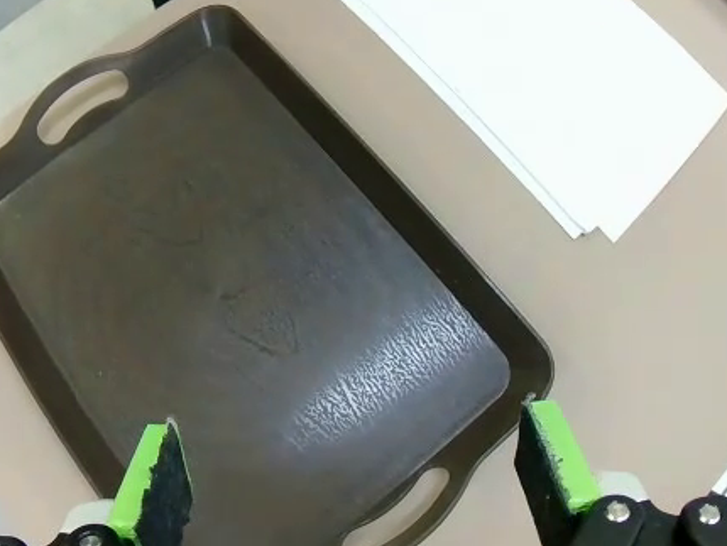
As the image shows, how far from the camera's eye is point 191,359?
1.319 ft

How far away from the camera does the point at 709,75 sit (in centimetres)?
49.7

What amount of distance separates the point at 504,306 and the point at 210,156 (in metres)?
0.239

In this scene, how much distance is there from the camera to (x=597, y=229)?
0.448 meters

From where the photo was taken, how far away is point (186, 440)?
1.273 ft

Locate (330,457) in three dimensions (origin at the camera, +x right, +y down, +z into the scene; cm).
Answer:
(-2.1, 12.2, 39.1)

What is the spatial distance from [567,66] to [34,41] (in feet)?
4.762

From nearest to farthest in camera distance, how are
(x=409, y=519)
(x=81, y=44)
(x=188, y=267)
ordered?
(x=409, y=519)
(x=188, y=267)
(x=81, y=44)

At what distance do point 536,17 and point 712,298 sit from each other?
0.930 feet

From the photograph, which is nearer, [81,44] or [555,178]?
[555,178]

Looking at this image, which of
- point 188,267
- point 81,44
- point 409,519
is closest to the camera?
point 409,519

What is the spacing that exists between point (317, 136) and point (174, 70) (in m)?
0.133

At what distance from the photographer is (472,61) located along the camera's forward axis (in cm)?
47.8

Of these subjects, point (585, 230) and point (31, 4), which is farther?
point (31, 4)

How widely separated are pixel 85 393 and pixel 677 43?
592 millimetres

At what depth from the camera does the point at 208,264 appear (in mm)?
419

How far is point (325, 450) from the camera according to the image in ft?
1.288

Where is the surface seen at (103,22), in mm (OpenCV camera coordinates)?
(-676, -658, 1409)

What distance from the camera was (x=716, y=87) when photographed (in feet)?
1.623

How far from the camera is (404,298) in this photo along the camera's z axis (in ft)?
1.383

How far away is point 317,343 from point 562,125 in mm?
262

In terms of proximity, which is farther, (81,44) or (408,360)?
(81,44)

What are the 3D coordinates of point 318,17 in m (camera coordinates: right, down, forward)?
(-0.036, -0.214, 0.480)
